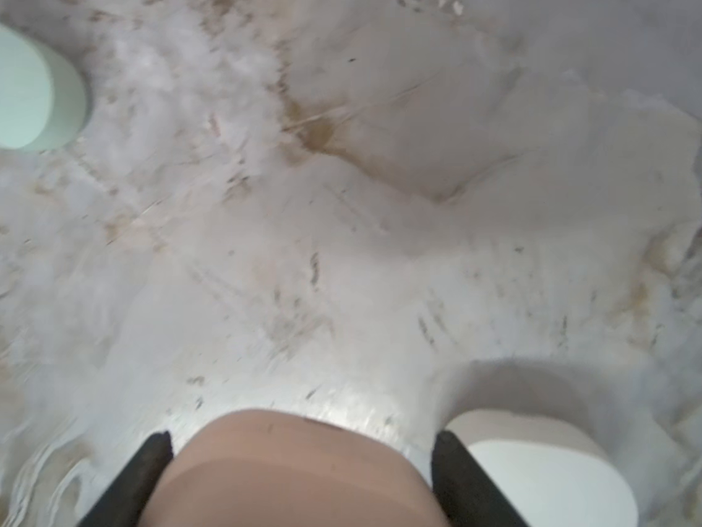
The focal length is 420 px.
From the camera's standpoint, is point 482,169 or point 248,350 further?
point 248,350

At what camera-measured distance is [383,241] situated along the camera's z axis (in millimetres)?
162

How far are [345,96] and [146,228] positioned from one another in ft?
0.32

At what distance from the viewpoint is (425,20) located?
14.5cm

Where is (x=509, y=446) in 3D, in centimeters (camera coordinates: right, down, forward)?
(4.9, 5.4, 14.6)

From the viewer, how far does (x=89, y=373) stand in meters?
0.18

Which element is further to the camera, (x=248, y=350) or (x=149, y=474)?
(x=248, y=350)

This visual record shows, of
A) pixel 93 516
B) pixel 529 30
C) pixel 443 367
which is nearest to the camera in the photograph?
pixel 93 516

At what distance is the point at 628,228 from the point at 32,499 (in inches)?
11.23

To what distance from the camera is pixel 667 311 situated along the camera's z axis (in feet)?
0.52

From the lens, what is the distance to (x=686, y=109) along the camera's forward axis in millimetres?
145

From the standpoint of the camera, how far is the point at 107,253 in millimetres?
173

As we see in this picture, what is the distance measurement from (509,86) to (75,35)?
0.17 m

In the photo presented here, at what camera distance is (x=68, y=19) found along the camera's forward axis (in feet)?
0.51

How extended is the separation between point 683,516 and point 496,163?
0.438ft

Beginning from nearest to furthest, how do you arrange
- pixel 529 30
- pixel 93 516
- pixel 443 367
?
pixel 93 516 < pixel 529 30 < pixel 443 367

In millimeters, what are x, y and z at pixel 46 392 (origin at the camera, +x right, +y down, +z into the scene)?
(-146, 58, 190)

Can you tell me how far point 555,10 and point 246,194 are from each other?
0.13 meters

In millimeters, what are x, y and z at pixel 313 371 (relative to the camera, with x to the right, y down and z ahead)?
(-16, 40, 175)

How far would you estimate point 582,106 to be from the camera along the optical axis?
0.15 metres

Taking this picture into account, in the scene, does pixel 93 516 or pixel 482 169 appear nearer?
pixel 93 516

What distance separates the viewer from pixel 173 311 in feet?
0.57

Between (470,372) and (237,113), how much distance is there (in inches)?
5.11
